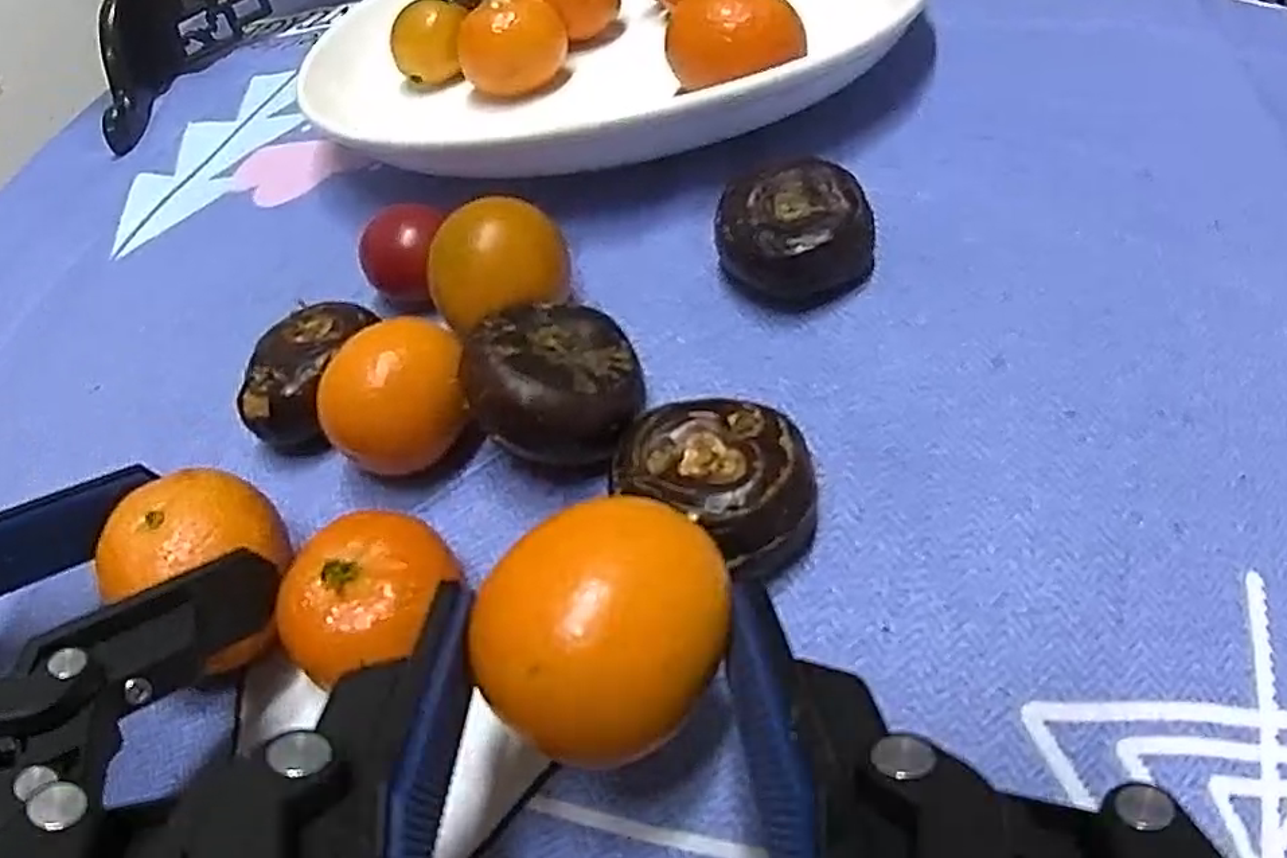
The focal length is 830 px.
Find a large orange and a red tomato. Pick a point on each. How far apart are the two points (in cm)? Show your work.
Large orange: pixel (600, 624), depth ≈ 10.2 cm
Red tomato: pixel (398, 236), depth ≈ 22.3 cm
Gap across the image ≈ 9.1 cm
Depth gap = 22.3 - 10.2 = 12.1 cm
Total distance = √(gap across the image² + depth gap²) = √(9.1² + 12.1²) = 15.1 cm
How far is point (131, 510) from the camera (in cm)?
15.4
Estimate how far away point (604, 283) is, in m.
0.22
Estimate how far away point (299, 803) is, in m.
0.07
